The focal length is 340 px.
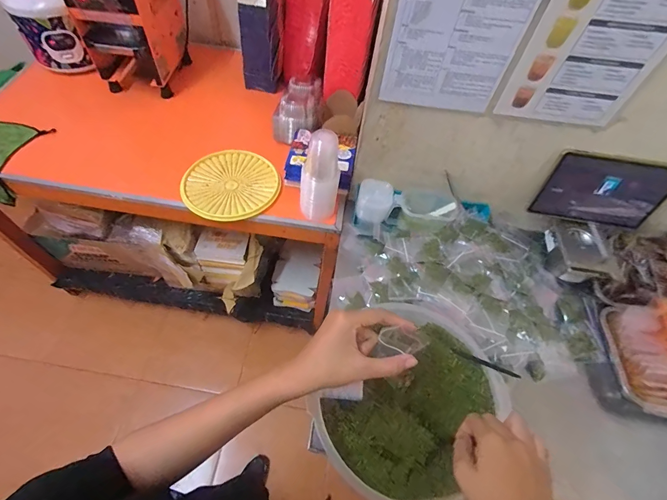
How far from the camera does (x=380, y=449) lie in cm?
44.5

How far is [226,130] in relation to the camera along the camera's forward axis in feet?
4.339

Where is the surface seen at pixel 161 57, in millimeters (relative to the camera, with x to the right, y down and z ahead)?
(-533, -595, 1020)

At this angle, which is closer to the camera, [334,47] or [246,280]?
[334,47]

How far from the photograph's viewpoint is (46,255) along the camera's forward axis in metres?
1.341

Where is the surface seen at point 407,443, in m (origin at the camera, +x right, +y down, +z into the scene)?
(0.093, 0.246, 0.445)

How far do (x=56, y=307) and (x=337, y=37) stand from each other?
62.70 inches

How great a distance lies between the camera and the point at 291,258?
140.0cm

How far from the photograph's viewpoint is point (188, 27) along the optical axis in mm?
1101

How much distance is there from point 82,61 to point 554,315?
1.594 metres

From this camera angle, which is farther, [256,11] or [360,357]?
[256,11]

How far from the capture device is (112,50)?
1.033m

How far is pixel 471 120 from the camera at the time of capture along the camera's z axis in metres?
0.708

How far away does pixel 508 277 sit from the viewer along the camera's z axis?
2.562ft

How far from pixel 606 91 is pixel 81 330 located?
76.73 inches

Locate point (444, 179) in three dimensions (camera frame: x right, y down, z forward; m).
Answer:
(0.263, -0.170, 0.831)

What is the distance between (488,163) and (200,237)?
91.1cm

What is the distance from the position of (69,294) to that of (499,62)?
69.83 inches

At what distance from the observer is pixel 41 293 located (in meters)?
1.445

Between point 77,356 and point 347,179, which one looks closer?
point 347,179

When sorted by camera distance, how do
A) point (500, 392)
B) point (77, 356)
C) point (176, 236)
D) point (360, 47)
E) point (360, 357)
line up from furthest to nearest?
point (77, 356) → point (176, 236) → point (360, 47) → point (500, 392) → point (360, 357)

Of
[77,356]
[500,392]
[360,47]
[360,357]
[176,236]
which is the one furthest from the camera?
[77,356]

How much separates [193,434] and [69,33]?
1.262 meters
